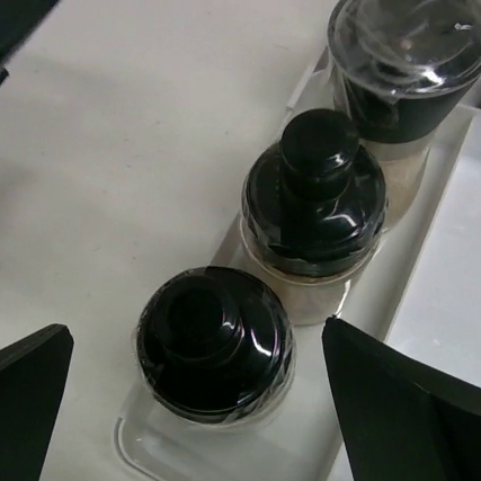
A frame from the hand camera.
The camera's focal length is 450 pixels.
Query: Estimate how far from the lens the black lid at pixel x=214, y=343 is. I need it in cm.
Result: About 15.1 centimetres.
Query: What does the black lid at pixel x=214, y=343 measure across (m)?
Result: Around 0.058 metres across.
